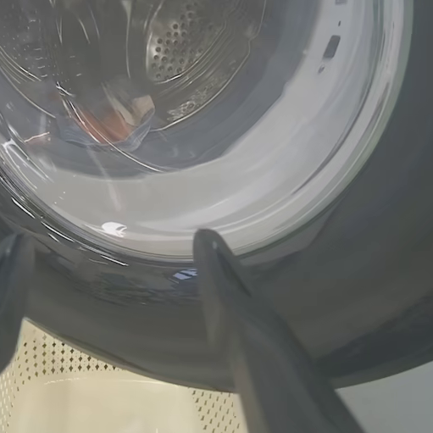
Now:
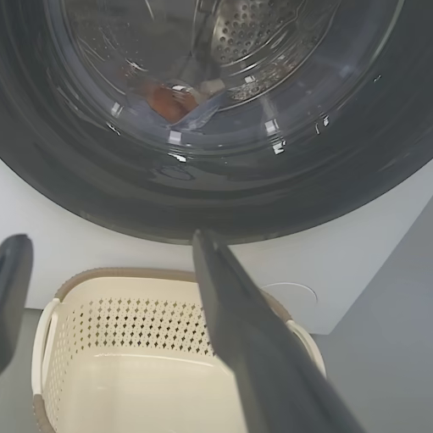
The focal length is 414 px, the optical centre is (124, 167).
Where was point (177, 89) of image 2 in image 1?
[107, 111]
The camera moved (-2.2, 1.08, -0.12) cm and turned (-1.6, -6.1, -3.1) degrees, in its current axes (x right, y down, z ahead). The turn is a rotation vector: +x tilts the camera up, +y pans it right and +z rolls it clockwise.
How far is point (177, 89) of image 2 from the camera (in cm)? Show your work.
In image 1: (107, 111)
Lens distortion: small
Without the rotation = (107, 111) rotated by (1.6, 6.1, 3.1) degrees = (155, 99)
Disparity in x = 155 - 177 = -22 px
Pixels from centre = 155 - 124 = 31 px
Depth = (focal length * move right - pixels from centre * move ahead) / disparity = (414 * (-2.2) - 31 * (-0.12)) / (-22) = (-910.8 - (-3.72)) / (-22) = -907.08 / (-22) = 41.2 cm
